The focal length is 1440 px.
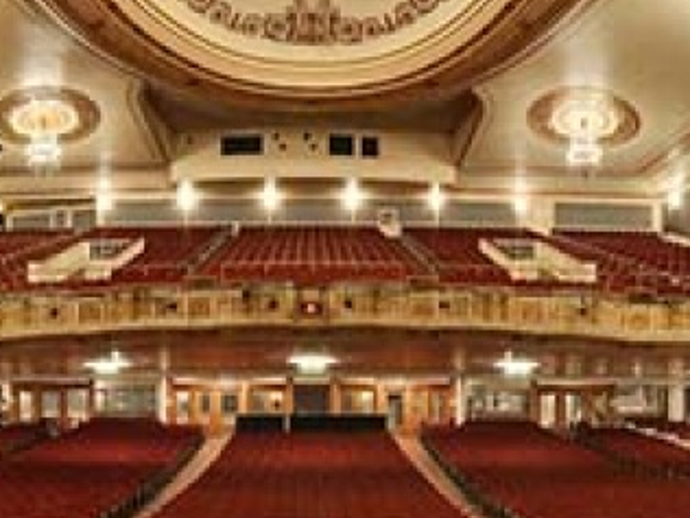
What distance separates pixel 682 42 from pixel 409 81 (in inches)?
191

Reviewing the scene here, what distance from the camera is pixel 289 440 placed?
2346 centimetres

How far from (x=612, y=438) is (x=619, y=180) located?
7361mm

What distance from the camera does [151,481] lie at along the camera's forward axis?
57.5 feet

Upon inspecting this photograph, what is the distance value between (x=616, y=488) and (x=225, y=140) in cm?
1411

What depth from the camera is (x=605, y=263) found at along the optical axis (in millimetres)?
24437

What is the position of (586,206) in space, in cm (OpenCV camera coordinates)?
(484, -106, 2893)

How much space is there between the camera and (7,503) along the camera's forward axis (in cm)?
1398

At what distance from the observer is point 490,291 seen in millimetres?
20075

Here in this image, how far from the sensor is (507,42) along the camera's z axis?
23134 mm

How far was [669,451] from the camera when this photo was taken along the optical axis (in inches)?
827

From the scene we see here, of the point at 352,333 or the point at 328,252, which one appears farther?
the point at 328,252

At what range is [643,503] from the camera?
14294mm

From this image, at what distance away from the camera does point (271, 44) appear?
24884mm

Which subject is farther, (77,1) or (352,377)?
(352,377)

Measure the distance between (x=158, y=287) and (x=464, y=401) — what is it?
29.5ft

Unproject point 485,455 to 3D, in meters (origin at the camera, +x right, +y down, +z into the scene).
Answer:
(1.90, 2.65, 19.60)

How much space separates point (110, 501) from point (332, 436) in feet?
34.2

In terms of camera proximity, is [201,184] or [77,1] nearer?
[77,1]

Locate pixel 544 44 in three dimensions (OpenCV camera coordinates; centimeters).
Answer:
(321, -344, 2300)

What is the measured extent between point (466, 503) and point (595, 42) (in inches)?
350
